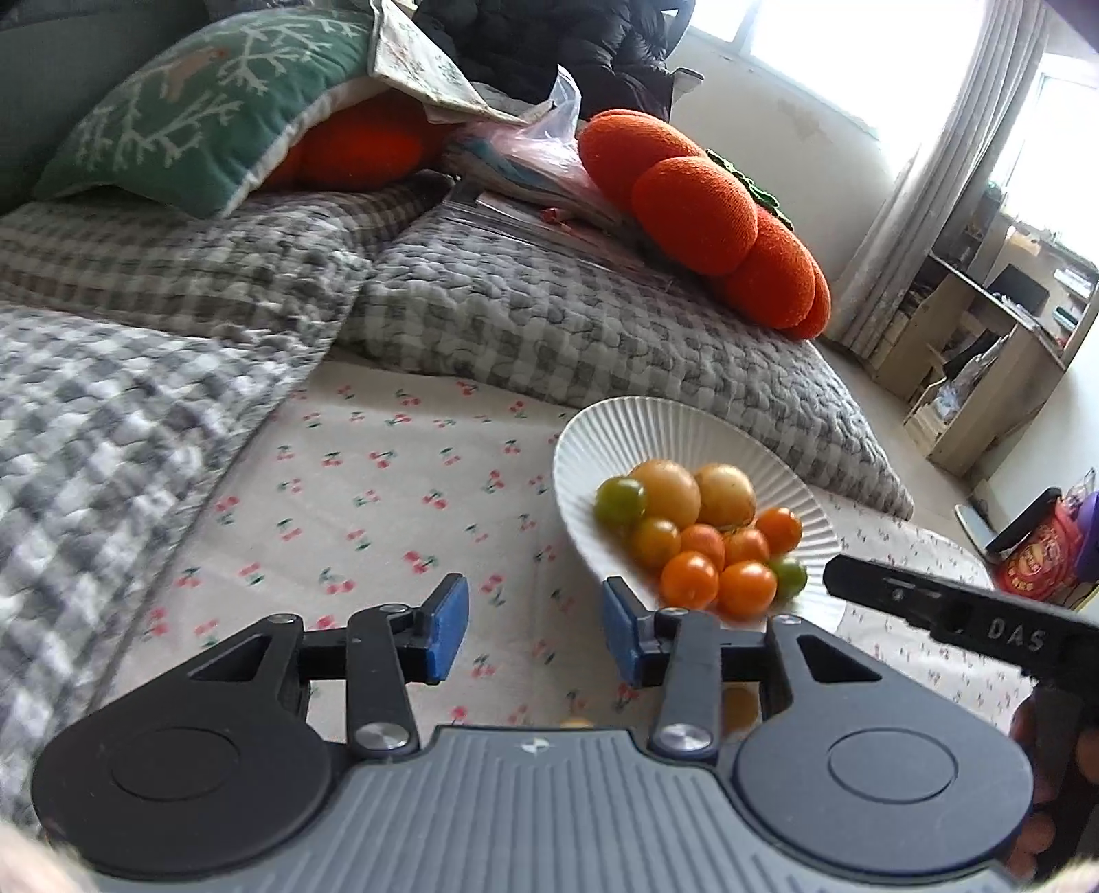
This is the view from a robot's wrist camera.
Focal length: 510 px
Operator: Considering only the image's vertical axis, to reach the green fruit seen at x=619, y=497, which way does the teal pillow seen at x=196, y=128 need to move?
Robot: down
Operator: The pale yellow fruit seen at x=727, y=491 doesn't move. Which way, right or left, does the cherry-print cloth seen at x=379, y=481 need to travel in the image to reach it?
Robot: right
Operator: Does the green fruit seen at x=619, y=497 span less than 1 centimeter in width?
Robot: no
